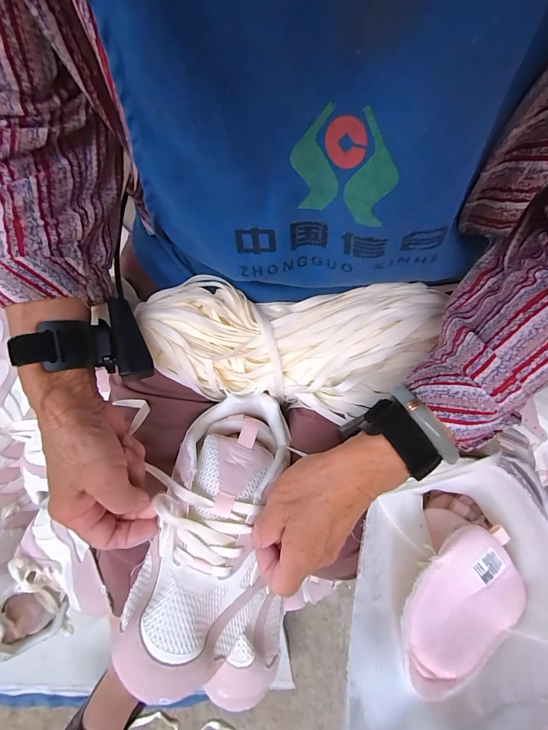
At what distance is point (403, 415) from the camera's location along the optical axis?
0.22 m

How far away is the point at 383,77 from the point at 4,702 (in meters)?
1.01

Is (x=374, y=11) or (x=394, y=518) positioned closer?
(x=374, y=11)

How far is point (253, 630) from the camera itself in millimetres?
303

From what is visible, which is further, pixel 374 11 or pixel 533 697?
pixel 533 697

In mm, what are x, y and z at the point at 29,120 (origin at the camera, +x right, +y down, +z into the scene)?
(-158, -159, 211)

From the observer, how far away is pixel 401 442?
8.23 inches

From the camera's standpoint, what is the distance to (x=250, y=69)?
0.16 m

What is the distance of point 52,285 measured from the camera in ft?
0.76

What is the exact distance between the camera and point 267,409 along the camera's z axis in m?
0.34

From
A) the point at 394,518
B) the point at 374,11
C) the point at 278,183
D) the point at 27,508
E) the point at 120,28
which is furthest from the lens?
the point at 27,508

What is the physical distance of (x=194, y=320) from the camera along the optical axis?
0.31 m

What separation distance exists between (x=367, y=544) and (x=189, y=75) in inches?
13.08

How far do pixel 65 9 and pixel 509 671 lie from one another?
1.650ft

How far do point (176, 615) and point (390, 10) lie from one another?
37.3 centimetres

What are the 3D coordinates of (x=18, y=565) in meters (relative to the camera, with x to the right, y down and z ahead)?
(-0.361, 0.283, 0.461)

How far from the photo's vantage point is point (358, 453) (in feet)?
0.71

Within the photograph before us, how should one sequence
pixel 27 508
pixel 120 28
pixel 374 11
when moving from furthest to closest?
pixel 27 508, pixel 120 28, pixel 374 11

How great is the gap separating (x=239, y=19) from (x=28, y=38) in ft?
0.41

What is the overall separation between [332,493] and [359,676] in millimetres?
121

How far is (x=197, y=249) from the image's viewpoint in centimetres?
25.7

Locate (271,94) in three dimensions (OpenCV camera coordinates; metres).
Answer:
(-0.001, -0.138, 0.166)

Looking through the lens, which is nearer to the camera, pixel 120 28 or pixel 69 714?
pixel 120 28
